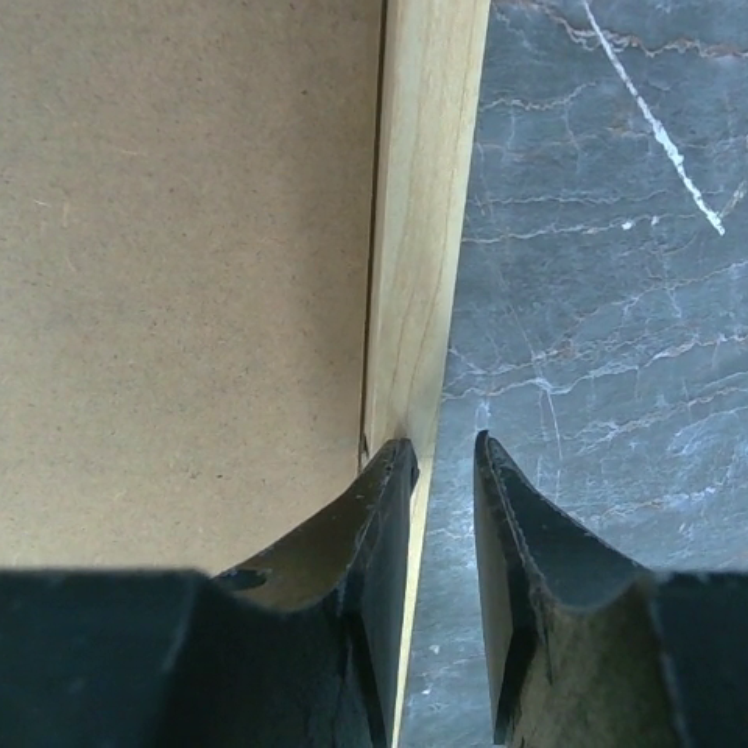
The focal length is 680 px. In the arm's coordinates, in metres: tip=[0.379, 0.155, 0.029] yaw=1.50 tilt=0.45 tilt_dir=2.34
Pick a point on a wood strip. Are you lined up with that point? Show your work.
Wood strip: at (412, 226)
Where the gripper would land: (431, 433)
Offset right in the image ≈ -0.002 m
Offset up in the image ≈ 0.049 m
Image right, in the arm's axes = (cos(yaw), sin(yaw)) = (cos(1.50), sin(1.50)) = (0.071, 0.997)
Image up, in the arm's axes = (-sin(yaw), cos(yaw)) = (-0.997, 0.071)
Move = offset right × image right + offset up × image up = -0.002 × (0.071, 0.997) + 0.049 × (-0.997, 0.071) = (-0.049, 0.001) m
Target = tip + move = (0.379, 0.155) + (-0.049, 0.001) = (0.330, 0.156) m
Distance to move = √((-0.049)² + 0.001²) = 0.049 m
Lined up (within 0.02 m)? 0.049 ≥ 0.02, so no
